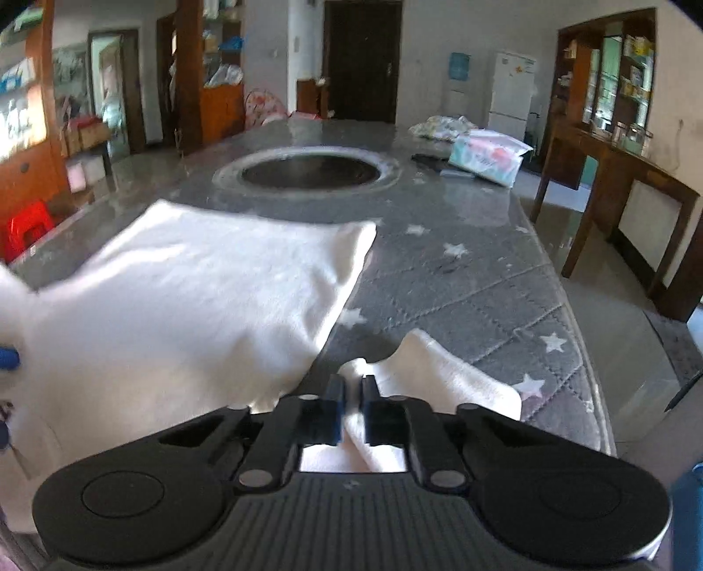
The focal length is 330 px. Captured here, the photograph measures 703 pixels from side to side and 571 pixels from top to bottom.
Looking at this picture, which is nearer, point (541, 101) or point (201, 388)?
point (201, 388)

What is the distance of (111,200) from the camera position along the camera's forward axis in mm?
430

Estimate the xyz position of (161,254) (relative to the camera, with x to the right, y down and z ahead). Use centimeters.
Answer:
(-18.4, -4.7, 27.4)

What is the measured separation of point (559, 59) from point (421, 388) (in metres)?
4.683

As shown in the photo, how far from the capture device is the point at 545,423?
161 millimetres

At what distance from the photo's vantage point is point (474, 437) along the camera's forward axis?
0.072 m

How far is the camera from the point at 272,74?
298.8 centimetres

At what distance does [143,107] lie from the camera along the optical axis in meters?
3.311

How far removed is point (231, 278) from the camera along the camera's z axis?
0.821 feet

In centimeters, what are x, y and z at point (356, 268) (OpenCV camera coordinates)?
(0.4, -2.8, 25.4)

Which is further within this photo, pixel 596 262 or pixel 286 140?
pixel 596 262

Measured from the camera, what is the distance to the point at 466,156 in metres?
0.493

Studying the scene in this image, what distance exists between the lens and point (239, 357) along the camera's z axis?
7.37 inches

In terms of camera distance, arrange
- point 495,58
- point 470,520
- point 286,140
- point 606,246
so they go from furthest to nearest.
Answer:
point 495,58 → point 606,246 → point 286,140 → point 470,520

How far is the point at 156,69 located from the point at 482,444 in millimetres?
5125

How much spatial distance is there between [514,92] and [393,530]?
4.169m

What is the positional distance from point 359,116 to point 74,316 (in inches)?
181.01

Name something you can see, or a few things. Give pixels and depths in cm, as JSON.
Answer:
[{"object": "wooden side table", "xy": [615, 185], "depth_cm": 176.8}]
